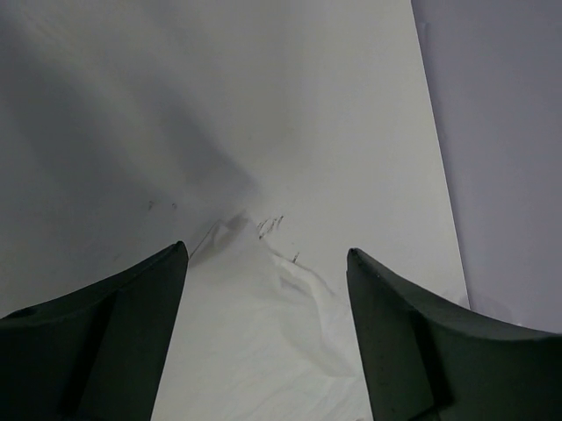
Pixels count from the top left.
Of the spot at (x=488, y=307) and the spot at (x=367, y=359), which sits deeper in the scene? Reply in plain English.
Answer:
It would be the spot at (x=488, y=307).
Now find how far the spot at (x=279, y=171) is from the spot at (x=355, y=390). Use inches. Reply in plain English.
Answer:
It's about 17.4 inches.
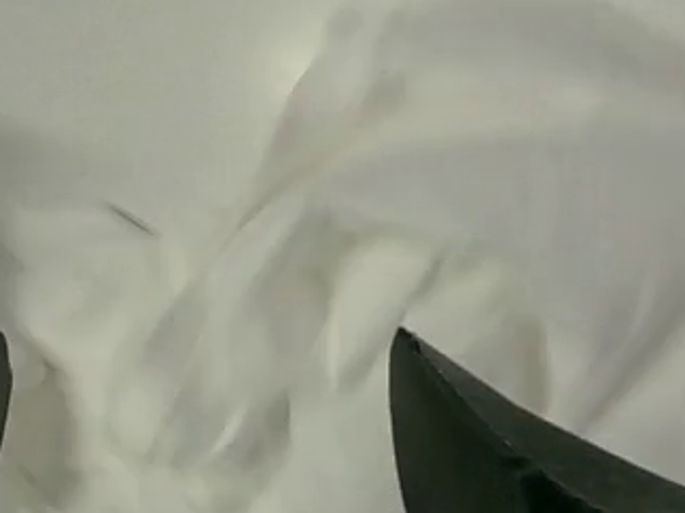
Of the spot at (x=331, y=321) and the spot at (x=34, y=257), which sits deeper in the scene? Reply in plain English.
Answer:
It would be the spot at (x=34, y=257).
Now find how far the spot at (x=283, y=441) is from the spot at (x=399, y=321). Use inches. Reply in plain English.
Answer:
It's about 3.4 inches.
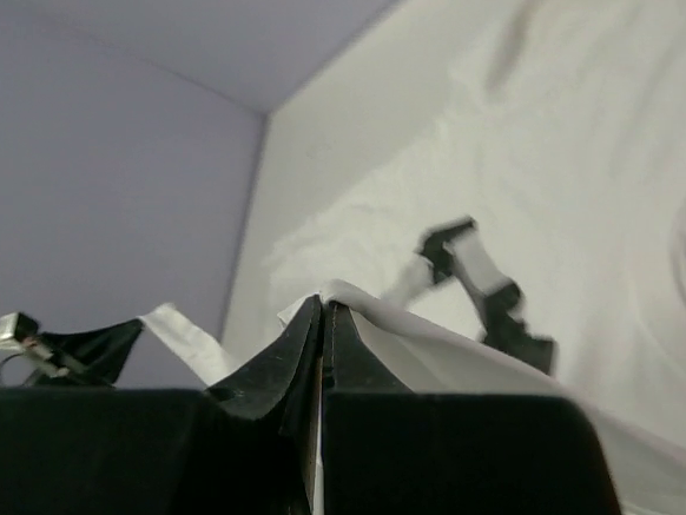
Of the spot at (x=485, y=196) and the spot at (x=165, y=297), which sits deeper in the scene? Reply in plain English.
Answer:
It would be the spot at (x=165, y=297).
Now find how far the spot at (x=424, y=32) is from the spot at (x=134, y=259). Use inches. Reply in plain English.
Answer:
It's about 25.2 inches.
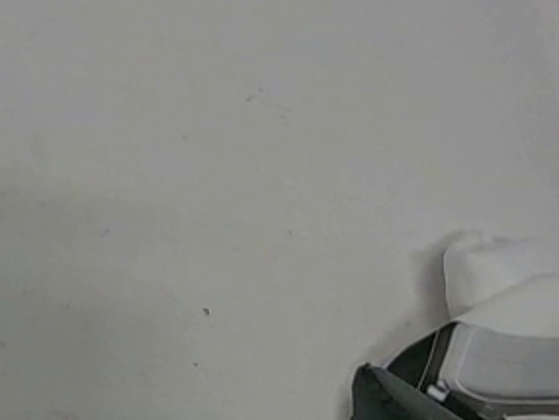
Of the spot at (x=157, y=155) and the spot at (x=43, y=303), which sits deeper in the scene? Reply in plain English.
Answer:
It would be the spot at (x=157, y=155).
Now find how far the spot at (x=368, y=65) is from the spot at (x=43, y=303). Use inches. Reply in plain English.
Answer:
It's about 9.6 inches.
